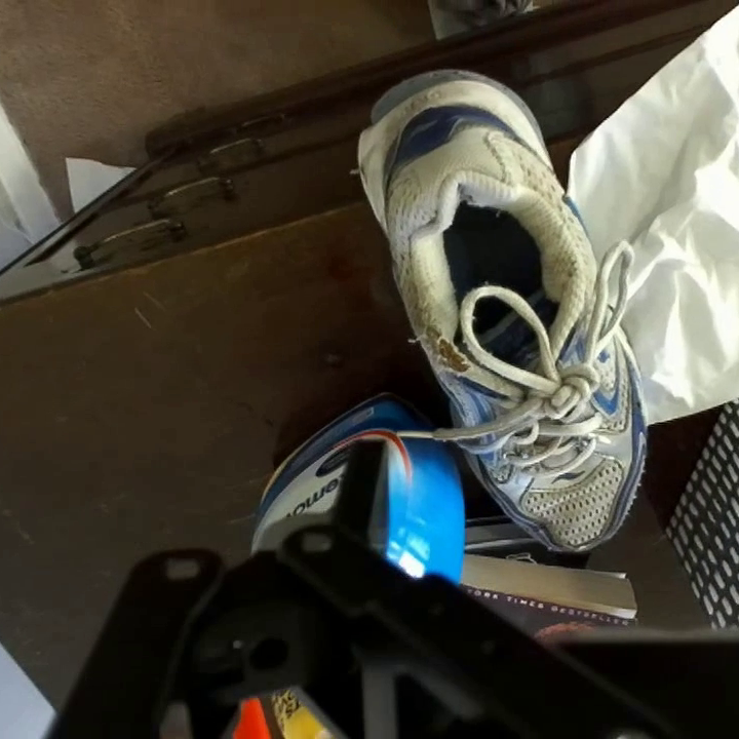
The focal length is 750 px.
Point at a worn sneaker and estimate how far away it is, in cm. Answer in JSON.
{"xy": [512, 299], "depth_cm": 30.3}
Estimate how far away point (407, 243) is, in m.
0.307
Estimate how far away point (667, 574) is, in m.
0.509
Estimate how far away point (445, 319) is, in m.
0.307
